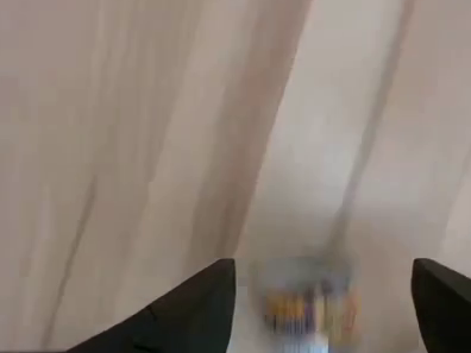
aim check on the blurred jar located at (307, 319), tolerance 2.7 cm
a) No
b) Yes
-> a
I need the approach-axis distance from the fingertips to the blurred jar located at (307, 319).
a) 12.7 cm
b) 27.7 cm
c) 2.7 cm
d) 5.9 cm
-> d
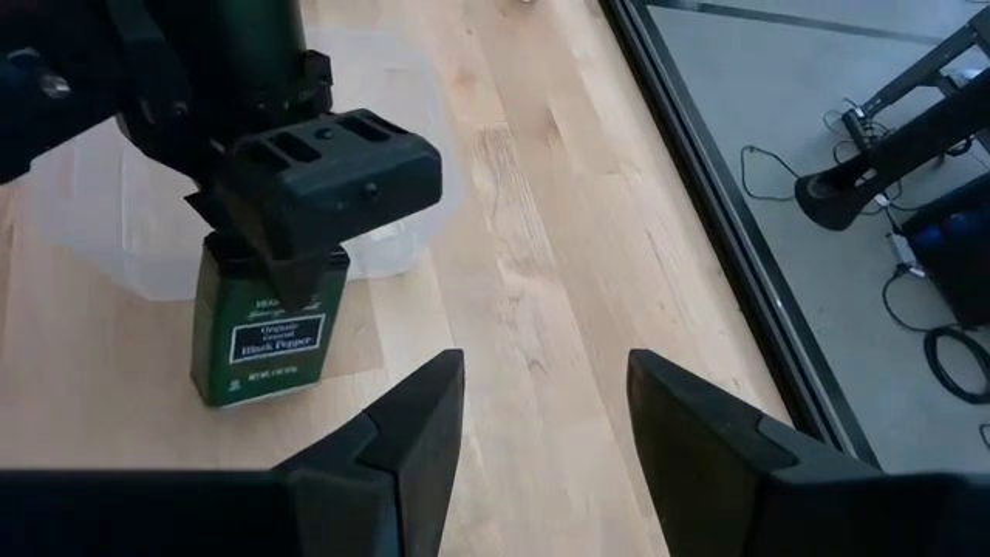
I need the approach-axis distance from the fingertips to the black pepper box located at (265, 334).
a) 7.0 cm
b) 4.3 cm
c) 11.3 cm
d) 2.7 cm
-> c
